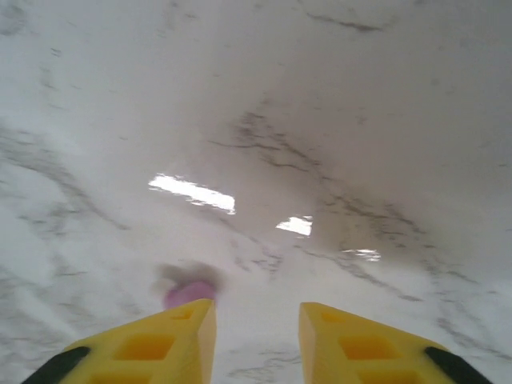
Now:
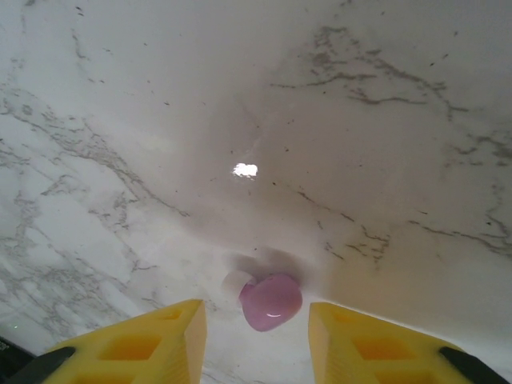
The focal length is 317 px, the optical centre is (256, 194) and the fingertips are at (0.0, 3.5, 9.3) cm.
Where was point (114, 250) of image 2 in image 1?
[39, 256]
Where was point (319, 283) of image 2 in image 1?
[230, 289]
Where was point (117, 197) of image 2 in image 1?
[55, 207]
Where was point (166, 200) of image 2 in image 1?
[108, 214]
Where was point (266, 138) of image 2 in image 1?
[201, 175]
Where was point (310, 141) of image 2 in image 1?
[233, 183]
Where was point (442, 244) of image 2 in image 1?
[314, 263]
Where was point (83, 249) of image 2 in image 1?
[3, 253]
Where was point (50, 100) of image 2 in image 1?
[5, 113]
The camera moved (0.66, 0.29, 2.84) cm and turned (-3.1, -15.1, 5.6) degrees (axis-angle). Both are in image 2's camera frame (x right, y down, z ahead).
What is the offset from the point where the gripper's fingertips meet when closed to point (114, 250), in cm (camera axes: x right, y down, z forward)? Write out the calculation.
Match in image 1: (39, 256)
Lens distortion: small
With the camera's turn undone = (39, 256) rotated by (3.1, 15.1, -5.6) degrees = (151, 246)
Parallax in x = 151 - 114 = 37 px
Pixels from centre = 151 - 256 = -105 px
Depth = (focal length * move right - pixels from centre * move ahead) / parallax = (317 * 0.66 - (-105) * 2.84) / 37 = (209.22 - (-298.2)) / 37 = 507.42 / 37 = 13.7 cm
Right of the camera = (x - centre x) * depth / focal length = (114 - 256) * 13.7 / 317 = -6.1 cm
Down from the camera = (y - centre y) * depth / focal length = (250 - 194) * 13.7 / 317 = 2.4 cm
Offset = (right, down, depth) - fingertips = (-6.1, 2.4, 13.7) - (0.0, 3.5, 9.3) = (-6.1, -1.1, 4.4) cm
Is that point where the fingertips would close? no
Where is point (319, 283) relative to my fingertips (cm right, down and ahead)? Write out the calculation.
Match in image 1: (230, 289)
Lens distortion: small
With the camera's turn undone = (230, 289) rotated by (3.1, 15.1, -5.6) degrees = (323, 270)
Parallax in y = 270 - 283 = -13 px
Pixels from centre = 270 - 194 = 76 px
Depth = (focal length * move down - pixels from centre * move ahead) / parallax = (317 * 0.29 - 76 * 2.84) / (-13) = (91.93 - 215.84) / (-13) = -123.91 / (-13) = 9.5 cm
Right of the camera = (x - centre x) * depth / focal length = (319 - 256) * 9.5 / 317 = 1.9 cm
Down from the camera = (y - centre y) * depth / focal length = (283 - 194) * 9.5 / 317 = 2.7 cm
Offset = (right, down, depth) - fingertips = (1.9, 2.7, 9.5) - (0.0, 3.5, 9.3) = (1.9, -0.8, 0.2) cm
Is that point where the fingertips would close? maybe
